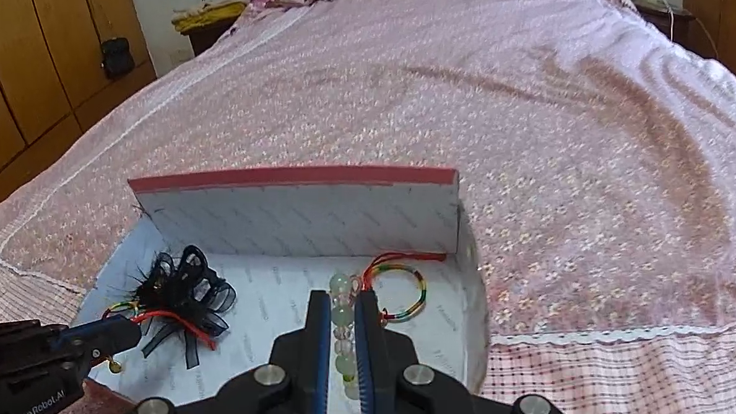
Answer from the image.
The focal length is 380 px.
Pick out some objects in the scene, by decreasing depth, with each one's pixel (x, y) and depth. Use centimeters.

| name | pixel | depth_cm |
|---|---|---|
| black bag | [117, 61] | 193.2 |
| black ribbon bow | [189, 289] | 25.9 |

